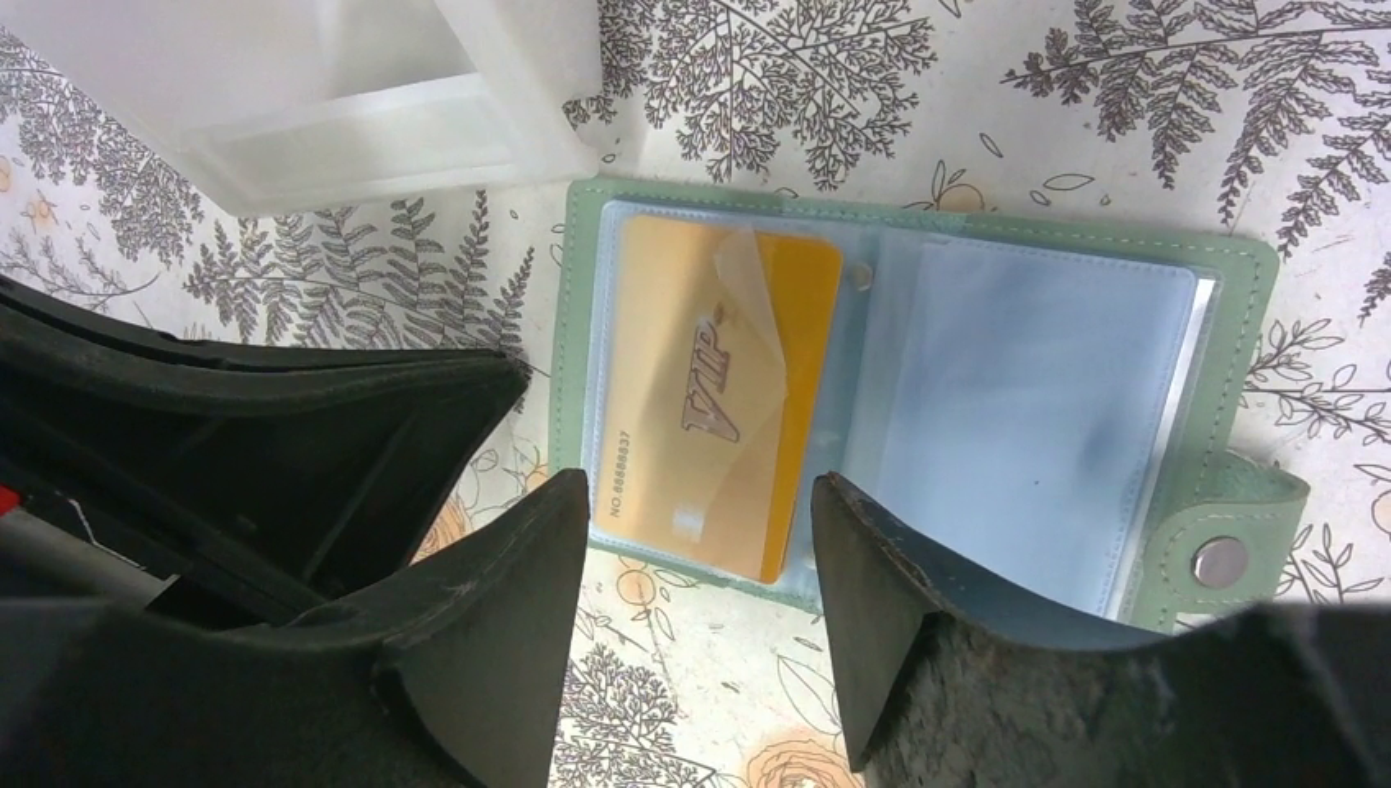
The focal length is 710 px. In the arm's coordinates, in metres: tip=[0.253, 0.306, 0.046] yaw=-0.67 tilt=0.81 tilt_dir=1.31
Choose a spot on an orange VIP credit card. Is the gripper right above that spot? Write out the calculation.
Orange VIP credit card: at (707, 394)
Where the gripper would land: (747, 458)
Offset right in the picture ~ -0.010 m
Offset up in the picture ~ 0.015 m
Picture right, in the arm's axes = (cos(yaw), sin(yaw)) = (cos(-0.67), sin(-0.67)) = (0.784, -0.621)
Picture up, in the arm's axes = (-sin(yaw), cos(yaw)) = (0.621, 0.784)
Move = offset right * picture right + offset up * picture up = -0.010 * (0.784, -0.621) + 0.015 * (0.621, 0.784) = (0.001, 0.018) m
Goal = tip + move = (0.253, 0.306) + (0.001, 0.018) = (0.254, 0.324) m
Length of the move = sqrt(0.001**2 + 0.018**2) = 0.018 m
Lined up (within 0.02 m)? 0.018 < 0.02, so yes
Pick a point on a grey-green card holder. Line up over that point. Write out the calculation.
Grey-green card holder: at (1249, 279)
Where the gripper would land: (747, 458)
Offset right in the picture ~ 0.102 m
Offset up in the picture ~ 0.043 m
Picture right, in the arm's axes = (cos(yaw), sin(yaw)) = (cos(-0.67), sin(-0.67)) = (0.784, -0.621)
Picture up, in the arm's axes = (-sin(yaw), cos(yaw)) = (0.621, 0.784)
Move = offset right * picture right + offset up * picture up = 0.102 * (0.784, -0.621) + 0.043 * (0.621, 0.784) = (0.107, -0.030) m
Goal = tip + move = (0.253, 0.306) + (0.107, -0.030) = (0.360, 0.276) m
Length of the move = sqrt(0.107**2 + (-0.030)**2) = 0.111 m
Lined up already (within 0.02 m)? 0.111 >= 0.02, so no
